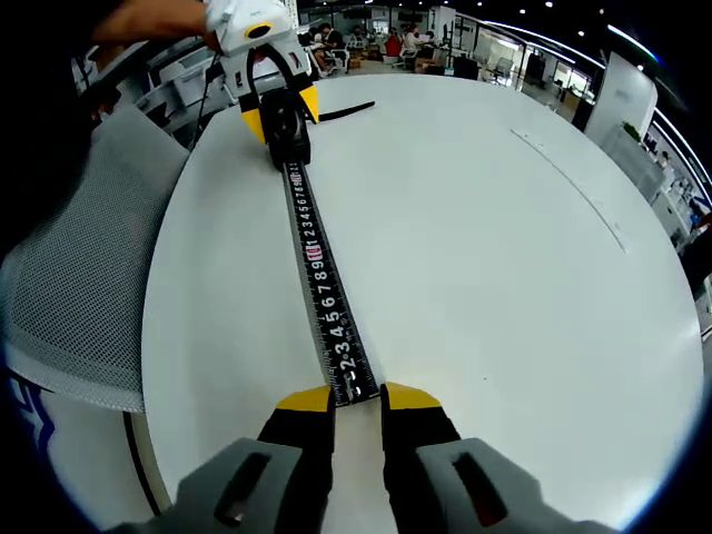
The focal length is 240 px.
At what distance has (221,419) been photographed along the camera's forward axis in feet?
0.37

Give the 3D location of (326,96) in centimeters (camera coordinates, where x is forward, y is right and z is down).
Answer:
(38.7, -7.1, -37.8)

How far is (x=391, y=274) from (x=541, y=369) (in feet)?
0.44

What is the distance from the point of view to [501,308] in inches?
5.78

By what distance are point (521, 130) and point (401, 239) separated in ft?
1.38

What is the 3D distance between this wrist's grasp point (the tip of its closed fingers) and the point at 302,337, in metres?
0.05

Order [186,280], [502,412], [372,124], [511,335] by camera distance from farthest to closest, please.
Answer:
[372,124]
[186,280]
[511,335]
[502,412]

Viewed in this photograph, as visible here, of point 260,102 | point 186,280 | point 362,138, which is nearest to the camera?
point 186,280

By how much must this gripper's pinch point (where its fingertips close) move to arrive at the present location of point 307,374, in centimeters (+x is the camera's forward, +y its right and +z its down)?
(0.5, -3.6, -0.2)

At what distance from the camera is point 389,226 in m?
0.19

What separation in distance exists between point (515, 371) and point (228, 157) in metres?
0.41

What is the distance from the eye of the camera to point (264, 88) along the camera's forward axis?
0.74m

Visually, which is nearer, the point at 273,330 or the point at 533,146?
the point at 273,330

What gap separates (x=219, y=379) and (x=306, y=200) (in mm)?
160

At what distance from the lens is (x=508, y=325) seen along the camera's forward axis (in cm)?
14.0

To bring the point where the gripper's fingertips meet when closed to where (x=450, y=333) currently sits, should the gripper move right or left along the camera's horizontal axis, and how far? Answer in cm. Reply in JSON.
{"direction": "right", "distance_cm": 5.4}

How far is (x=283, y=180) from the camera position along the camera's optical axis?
22.6cm

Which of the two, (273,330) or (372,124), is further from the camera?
(372,124)

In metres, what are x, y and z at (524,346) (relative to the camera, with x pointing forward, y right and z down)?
(0.131, 0.116, 0.050)

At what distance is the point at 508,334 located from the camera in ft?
0.45

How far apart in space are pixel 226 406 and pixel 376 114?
415 mm

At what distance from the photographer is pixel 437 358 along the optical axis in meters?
0.13

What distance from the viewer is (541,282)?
6.14 inches

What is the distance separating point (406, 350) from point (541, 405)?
11.0cm

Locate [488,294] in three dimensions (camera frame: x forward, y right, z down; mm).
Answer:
(153, 94, 14)

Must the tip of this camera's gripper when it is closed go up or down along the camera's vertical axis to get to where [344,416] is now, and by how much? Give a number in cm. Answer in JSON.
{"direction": "down", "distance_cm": 1.9}
